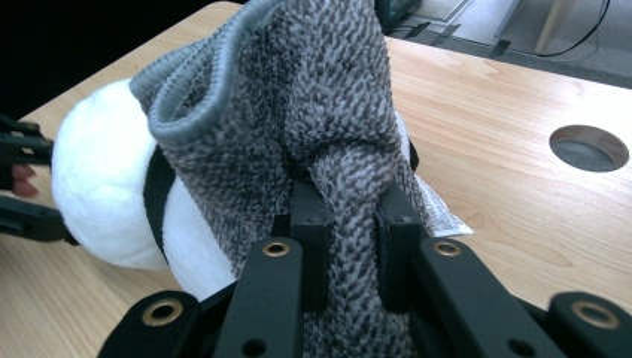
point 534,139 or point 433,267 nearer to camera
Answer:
Point 433,267.
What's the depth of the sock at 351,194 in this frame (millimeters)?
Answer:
Roughly 82 mm.
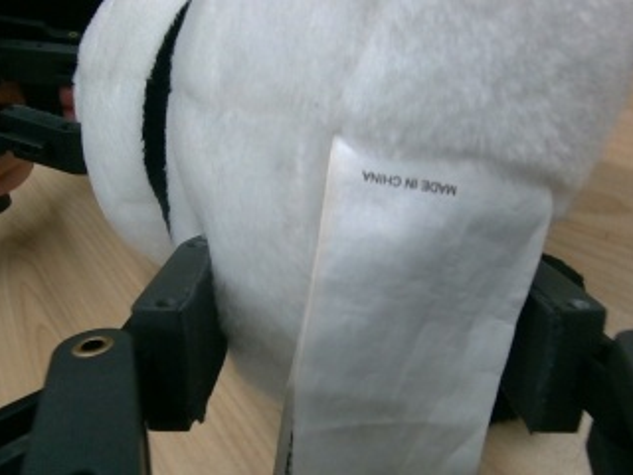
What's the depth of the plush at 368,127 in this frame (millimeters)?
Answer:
Roughly 60 mm.
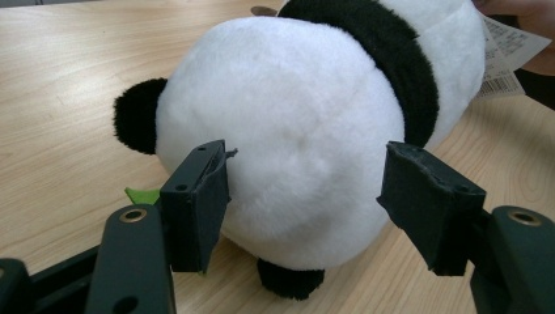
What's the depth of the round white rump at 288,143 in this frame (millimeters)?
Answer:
Roughly 119 mm.
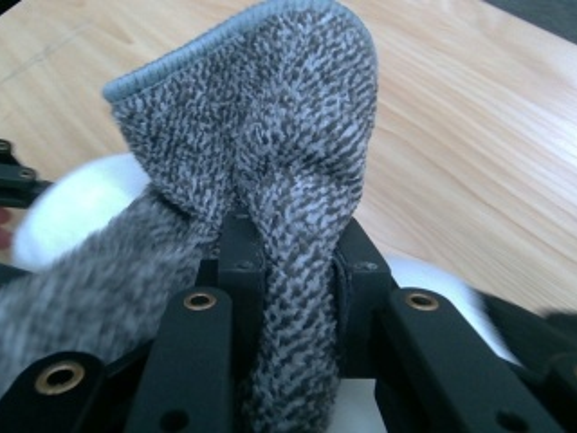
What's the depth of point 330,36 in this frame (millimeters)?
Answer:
Roughly 91 mm.
